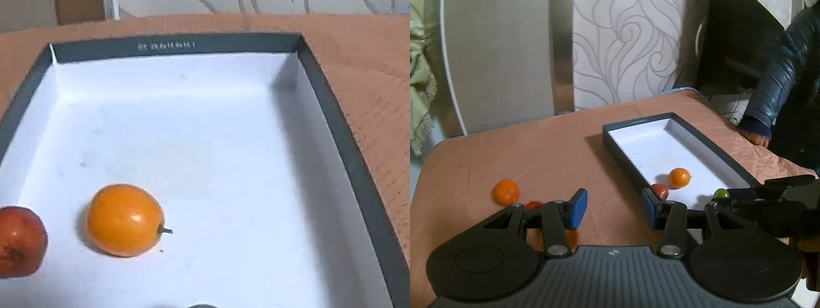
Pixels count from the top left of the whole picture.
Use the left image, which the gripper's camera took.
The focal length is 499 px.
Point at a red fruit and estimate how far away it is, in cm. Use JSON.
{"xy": [14, 241], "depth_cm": 20.1}
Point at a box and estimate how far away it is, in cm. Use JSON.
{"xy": [359, 179], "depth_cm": 21.6}
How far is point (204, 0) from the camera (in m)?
0.56
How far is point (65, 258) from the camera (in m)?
0.23
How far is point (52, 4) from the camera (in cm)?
50.0
